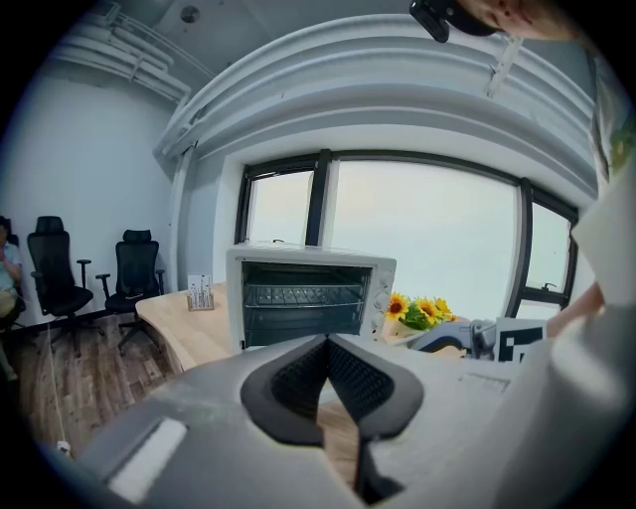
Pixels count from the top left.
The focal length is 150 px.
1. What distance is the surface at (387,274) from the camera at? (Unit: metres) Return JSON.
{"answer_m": 0.383}
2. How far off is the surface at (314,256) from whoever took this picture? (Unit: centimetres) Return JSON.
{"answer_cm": 31.3}
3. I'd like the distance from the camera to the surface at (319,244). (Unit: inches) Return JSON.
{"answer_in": 44.1}
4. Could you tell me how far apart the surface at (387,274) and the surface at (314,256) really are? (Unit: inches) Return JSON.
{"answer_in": 8.3}
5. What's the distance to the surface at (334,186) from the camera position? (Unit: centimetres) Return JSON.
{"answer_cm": 110.2}
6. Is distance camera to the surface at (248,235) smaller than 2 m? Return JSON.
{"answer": true}
